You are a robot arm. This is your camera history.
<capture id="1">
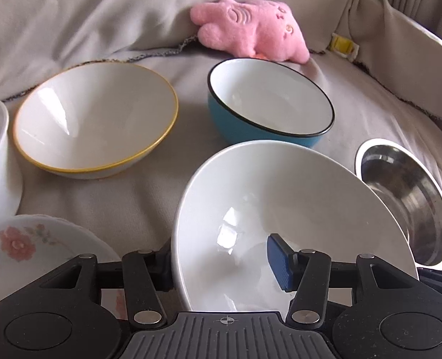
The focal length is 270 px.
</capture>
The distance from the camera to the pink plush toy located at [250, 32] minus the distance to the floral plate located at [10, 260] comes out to 0.263 m.
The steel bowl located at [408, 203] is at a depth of 0.279 m.
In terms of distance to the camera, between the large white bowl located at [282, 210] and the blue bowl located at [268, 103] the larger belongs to the blue bowl.
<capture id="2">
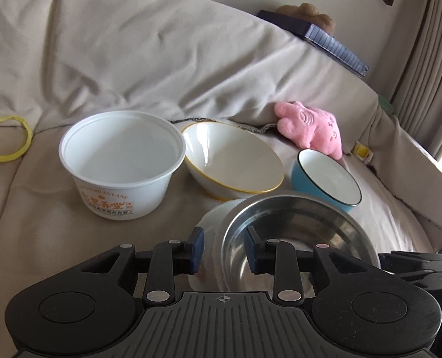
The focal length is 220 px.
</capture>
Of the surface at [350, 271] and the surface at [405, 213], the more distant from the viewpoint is the surface at [405, 213].
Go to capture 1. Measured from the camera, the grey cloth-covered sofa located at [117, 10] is 0.337 m away.
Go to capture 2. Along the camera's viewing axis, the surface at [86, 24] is 0.284 m out.
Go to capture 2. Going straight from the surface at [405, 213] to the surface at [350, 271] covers 0.730 m.
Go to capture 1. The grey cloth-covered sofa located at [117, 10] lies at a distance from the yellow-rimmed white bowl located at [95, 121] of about 0.220 m.
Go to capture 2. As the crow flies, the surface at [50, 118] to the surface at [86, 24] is 0.202 m.
